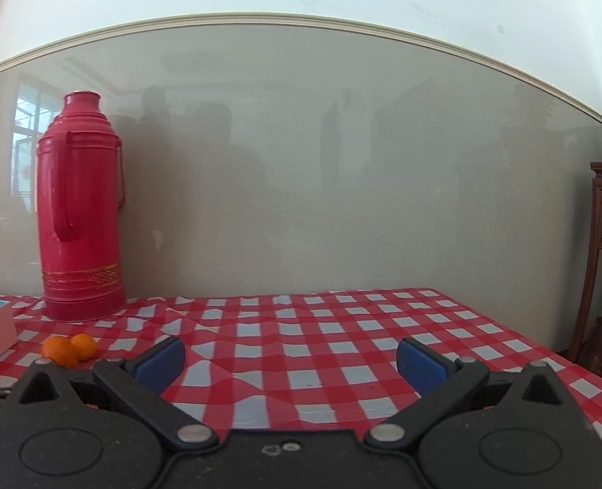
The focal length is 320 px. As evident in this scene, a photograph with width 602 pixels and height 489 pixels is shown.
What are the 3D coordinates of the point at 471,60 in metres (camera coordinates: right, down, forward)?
(0.409, -0.446, 0.616)

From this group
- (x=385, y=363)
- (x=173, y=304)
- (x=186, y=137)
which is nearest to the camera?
(x=385, y=363)

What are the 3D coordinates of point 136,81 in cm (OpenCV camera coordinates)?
(-31.5, -32.2, 51.9)

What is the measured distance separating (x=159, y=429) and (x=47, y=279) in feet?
1.659

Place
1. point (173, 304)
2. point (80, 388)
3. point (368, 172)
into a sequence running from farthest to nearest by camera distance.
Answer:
point (368, 172) > point (173, 304) > point (80, 388)

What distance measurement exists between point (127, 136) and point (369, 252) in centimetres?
51.6

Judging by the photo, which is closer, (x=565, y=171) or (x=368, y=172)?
(x=368, y=172)

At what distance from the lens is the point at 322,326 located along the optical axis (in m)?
0.440

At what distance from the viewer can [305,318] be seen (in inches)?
18.63

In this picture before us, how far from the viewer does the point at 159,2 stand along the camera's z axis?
508 mm

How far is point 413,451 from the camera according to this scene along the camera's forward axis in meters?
0.052

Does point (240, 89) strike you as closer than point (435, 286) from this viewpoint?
Yes

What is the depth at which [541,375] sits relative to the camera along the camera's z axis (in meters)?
0.070

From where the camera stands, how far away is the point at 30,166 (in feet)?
1.629

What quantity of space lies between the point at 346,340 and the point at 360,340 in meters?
0.018

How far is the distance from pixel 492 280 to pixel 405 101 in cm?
45.3

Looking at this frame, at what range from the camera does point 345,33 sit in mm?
569

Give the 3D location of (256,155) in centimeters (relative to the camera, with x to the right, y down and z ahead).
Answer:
(-7.9, -16.2, 57.4)

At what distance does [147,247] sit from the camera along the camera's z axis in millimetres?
561

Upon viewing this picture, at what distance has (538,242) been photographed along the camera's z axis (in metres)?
0.698

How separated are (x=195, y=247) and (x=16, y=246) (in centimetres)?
42.7

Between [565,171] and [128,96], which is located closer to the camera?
[128,96]

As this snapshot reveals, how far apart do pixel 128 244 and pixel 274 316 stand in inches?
12.38
